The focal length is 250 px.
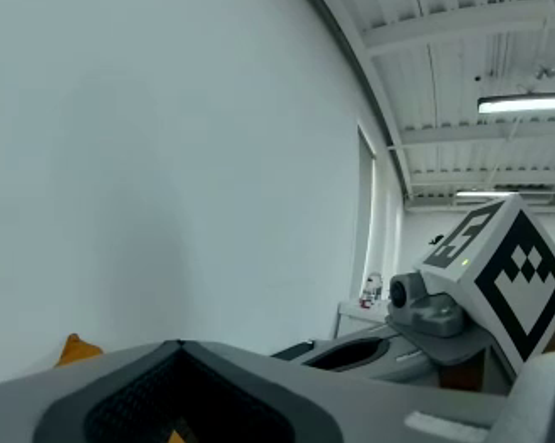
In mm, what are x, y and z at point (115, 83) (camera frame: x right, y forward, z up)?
(-315, 416, 299)

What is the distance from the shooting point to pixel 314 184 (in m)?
1.29

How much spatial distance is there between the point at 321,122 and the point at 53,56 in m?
1.30

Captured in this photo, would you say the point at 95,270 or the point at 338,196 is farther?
the point at 338,196

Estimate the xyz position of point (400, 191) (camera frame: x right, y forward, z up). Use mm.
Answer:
(2519, 5359, 596)

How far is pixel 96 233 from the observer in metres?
0.39

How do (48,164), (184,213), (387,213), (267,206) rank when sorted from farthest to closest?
(387,213) > (267,206) > (184,213) > (48,164)

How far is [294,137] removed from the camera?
1108 mm

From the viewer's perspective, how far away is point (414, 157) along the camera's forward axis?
425.2 cm

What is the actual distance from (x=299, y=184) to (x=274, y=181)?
211 millimetres

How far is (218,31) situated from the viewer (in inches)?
27.69

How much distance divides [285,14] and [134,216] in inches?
52.18

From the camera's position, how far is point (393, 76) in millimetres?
2423

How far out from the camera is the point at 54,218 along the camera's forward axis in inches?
12.68

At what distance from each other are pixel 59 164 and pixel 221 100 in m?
0.51

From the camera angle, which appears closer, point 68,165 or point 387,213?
point 68,165

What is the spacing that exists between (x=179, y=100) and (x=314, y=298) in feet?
3.65

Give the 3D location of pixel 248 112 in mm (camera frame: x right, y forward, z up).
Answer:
(-80, 826, 367)

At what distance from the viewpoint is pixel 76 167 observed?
14.00 inches

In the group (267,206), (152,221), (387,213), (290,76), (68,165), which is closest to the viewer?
(68,165)

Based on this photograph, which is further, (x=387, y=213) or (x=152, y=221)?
(x=387, y=213)

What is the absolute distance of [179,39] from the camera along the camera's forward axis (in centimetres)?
56.7

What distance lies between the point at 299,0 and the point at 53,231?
182.3cm
